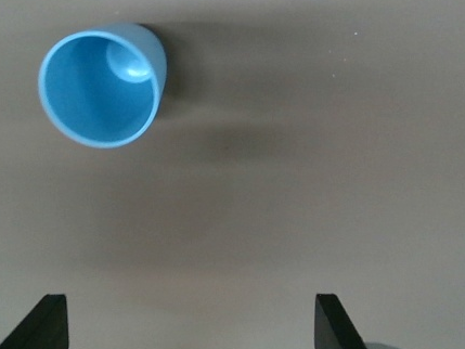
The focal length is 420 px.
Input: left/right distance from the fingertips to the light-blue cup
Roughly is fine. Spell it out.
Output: Three inches to the left.
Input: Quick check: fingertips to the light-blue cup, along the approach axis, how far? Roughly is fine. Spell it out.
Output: Eight inches.
